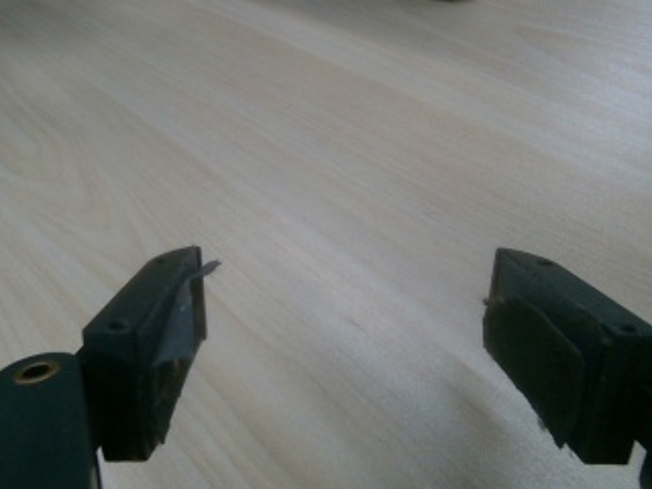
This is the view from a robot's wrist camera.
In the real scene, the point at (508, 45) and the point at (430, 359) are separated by 156 mm, point to point.
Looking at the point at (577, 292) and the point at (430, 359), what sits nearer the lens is the point at (577, 292).
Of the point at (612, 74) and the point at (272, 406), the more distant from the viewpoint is the point at (612, 74).
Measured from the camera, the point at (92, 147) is 203 mm away.
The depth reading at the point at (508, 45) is 207 mm.
